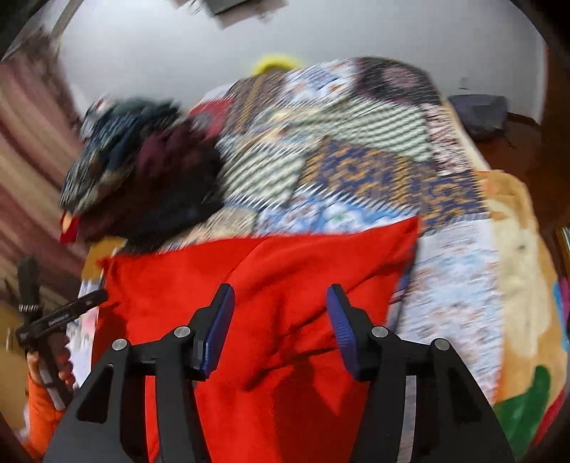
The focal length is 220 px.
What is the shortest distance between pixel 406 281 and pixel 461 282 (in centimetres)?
5.9

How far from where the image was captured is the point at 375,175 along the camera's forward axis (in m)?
0.295

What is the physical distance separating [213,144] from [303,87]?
29.7cm

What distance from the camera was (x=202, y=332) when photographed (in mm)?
75

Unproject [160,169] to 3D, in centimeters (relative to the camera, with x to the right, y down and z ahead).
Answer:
(-16.9, -9.5, 27.4)

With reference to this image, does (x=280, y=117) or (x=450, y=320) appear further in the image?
(x=280, y=117)

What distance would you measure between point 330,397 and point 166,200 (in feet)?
1.123

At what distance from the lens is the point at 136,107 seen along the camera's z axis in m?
1.136

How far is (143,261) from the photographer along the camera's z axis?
1.059ft

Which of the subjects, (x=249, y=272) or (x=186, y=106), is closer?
(x=249, y=272)

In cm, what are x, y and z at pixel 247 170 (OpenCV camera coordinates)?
(-5.2, -11.1, 36.3)

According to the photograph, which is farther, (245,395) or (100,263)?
(100,263)

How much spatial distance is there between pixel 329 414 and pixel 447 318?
0.119 m

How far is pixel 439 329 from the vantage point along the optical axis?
0.418 ft

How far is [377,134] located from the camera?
1.185ft

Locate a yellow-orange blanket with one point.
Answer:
[527,285]

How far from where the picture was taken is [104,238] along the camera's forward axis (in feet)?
1.076

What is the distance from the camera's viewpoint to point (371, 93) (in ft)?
1.374
